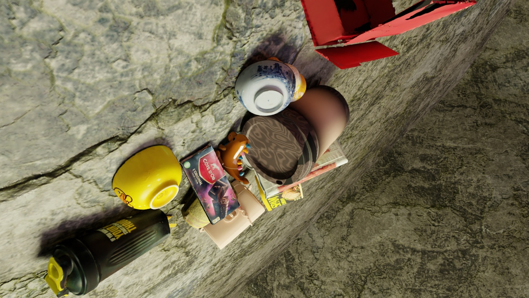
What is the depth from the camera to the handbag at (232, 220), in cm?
103.9
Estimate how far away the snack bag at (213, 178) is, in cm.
76.8
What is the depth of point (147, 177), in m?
0.612
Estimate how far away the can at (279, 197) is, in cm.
101.4
